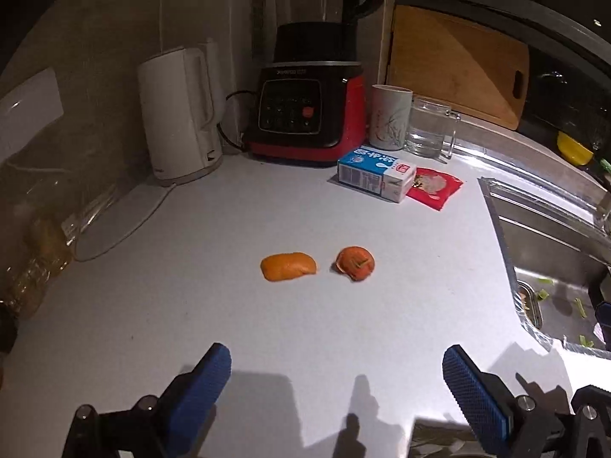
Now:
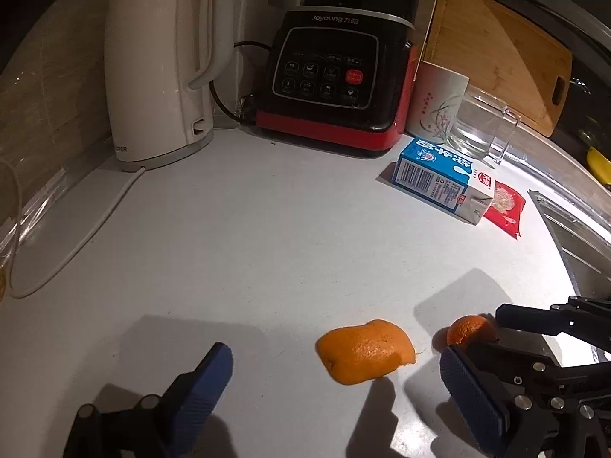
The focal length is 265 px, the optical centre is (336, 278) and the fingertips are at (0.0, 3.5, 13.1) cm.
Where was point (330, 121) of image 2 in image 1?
[296, 144]
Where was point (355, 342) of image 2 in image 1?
[281, 261]
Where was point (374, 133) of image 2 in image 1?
[326, 149]
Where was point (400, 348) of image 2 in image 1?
[306, 265]
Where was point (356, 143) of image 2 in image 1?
[314, 158]
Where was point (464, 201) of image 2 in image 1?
[385, 186]
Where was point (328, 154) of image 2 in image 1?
[296, 167]
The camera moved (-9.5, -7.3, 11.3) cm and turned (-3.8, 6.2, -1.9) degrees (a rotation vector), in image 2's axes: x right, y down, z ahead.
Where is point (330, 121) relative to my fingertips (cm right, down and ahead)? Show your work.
In image 1: (296, 144)
Lens distortion: too large to triangulate
Estimated depth ≈ 26.7 cm
Right of the camera ≈ -0.6 cm
Down from the camera ≈ -18.1 cm
Offset = (right, down, depth) - fingertips = (-0.6, -18.1, 26.7) - (0.0, 3.5, 13.1) = (-0.6, -21.6, 13.6) cm
If I closed now, would that point be between the fingertips? no
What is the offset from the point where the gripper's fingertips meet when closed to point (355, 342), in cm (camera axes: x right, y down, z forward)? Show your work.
In image 1: (281, 261)
Lens distortion: small
Corrected for the turn = (281, 261) rotated by (3.8, -6.2, 1.9) degrees = (251, 240)
Disparity in x = 251 - 355 = -104 px
Pixels from centre = 251 - 336 = -85 px
Depth = (focal length × move right - pixels from centre × move ahead) / disparity = (265 × (-9.5) - (-85) × 11.3) / (-104) = (-2517.5 - (-960.5)) / (-104) = -1557 / (-104) = 15.0 cm
Right of the camera = (x - centre x) × depth / focal length = (355 - 336) × 15.0 / 265 = 1.1 cm
Down from the camera = (y - centre y) × depth / focal length = (342 - 278) × 15.0 / 265 = 3.6 cm
Offset = (right, down, depth) - fingertips = (1.1, 3.6, 15.0) - (0.0, 3.5, 13.1) = (1.1, 0.1, 1.9) cm
If I closed now, would that point be between the fingertips? no
